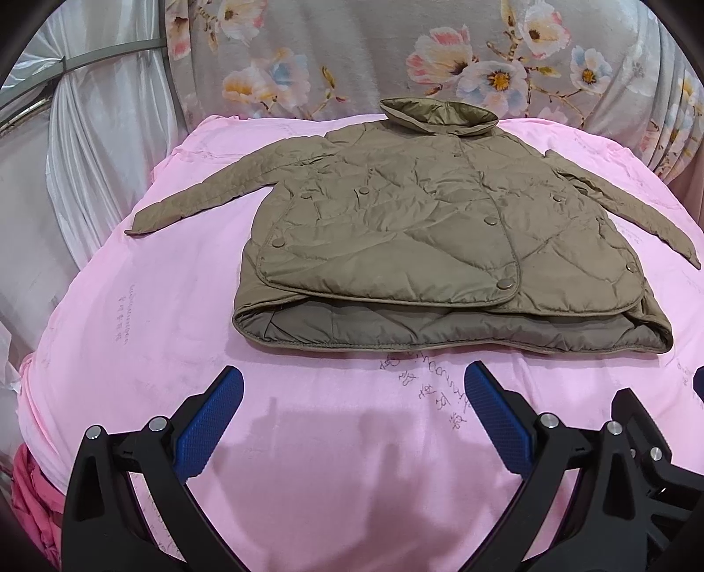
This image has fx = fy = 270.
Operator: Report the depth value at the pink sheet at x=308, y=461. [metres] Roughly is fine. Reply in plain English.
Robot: Looks like 0.15 metres.
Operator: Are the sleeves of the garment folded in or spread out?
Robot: Spread out to the sides
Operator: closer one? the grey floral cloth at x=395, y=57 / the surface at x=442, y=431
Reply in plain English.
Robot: The surface at x=442, y=431 is nearer the lens.
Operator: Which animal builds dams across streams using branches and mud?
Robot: The beaver
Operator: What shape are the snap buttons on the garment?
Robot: The snap buttons are round.
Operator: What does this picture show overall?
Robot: An olive quilted jacket lies spread out on a pink sheet, with floral fabric behind it and dark gripper fingers with blue pads in the foreground.
